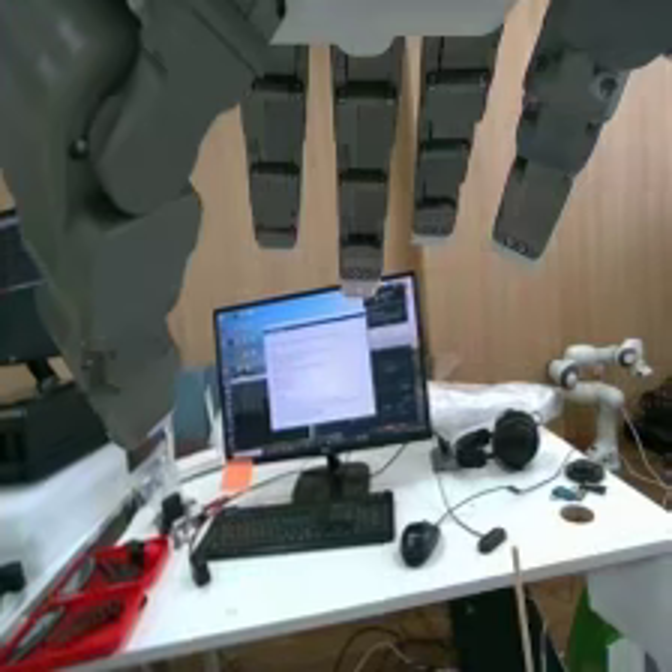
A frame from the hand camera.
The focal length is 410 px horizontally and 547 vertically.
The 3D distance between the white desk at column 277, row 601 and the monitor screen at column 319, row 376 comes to 44 cm.
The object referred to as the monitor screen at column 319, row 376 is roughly 53 cm long.
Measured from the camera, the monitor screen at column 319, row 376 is 107 cm away.
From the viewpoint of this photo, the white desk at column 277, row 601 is 74 cm away.
